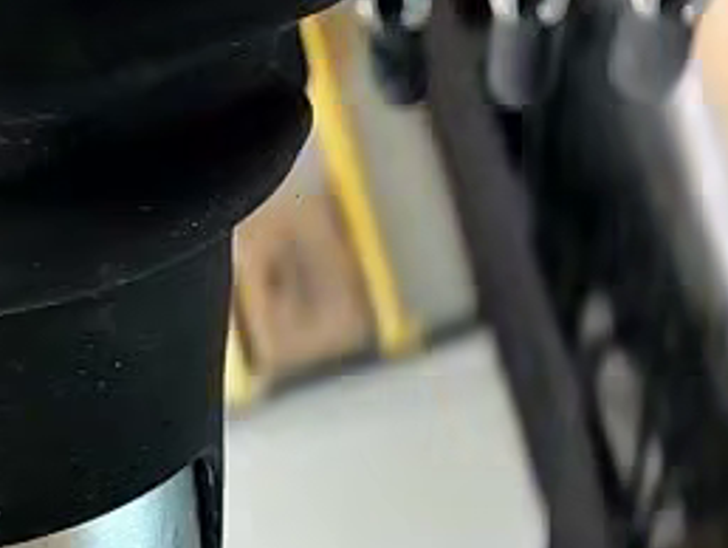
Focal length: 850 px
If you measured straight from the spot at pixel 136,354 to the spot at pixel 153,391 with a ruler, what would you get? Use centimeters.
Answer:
It comes to 0.5cm.
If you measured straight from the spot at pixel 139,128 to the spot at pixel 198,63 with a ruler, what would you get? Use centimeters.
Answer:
It comes to 0.7cm.
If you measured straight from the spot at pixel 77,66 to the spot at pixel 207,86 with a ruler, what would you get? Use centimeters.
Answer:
It comes to 1.5cm.
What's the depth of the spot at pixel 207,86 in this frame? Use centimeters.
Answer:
The depth is 6.7cm.
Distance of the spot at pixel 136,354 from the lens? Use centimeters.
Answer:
Maybe 7.4cm.
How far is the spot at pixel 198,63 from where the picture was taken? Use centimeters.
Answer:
6.2cm.
